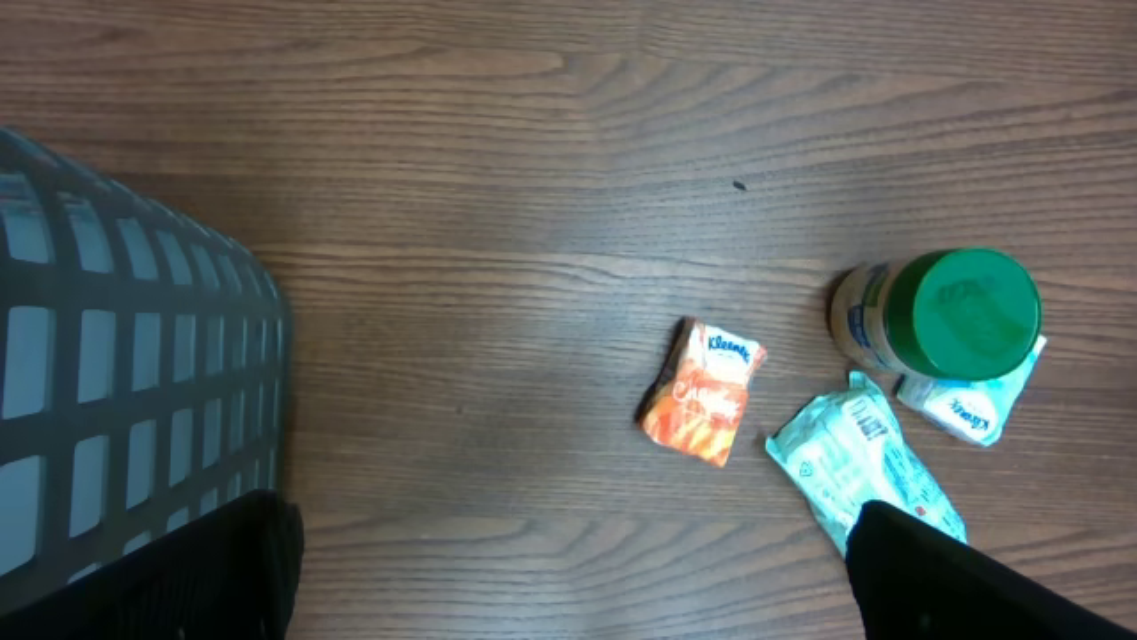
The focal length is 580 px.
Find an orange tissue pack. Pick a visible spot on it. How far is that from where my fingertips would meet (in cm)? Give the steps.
Where the fingertips would meet: pixel (564, 526), depth ≈ 9.5 cm
Orange tissue pack: pixel (706, 390), depth ≈ 32.5 cm
Ahead = object depth − fingertip depth = 32.5 − 9.5 = 23.0 cm
Right of the fingertips ≈ 7.7 cm
Down from the fingertips ≈ 0.5 cm
Total distance = √(ahead² + right² + down²) = √(23.0² + 7.7² + 0.5²) = 24.3 cm
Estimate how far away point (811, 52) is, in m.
0.359
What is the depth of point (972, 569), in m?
0.069
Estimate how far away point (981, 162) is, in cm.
36.3
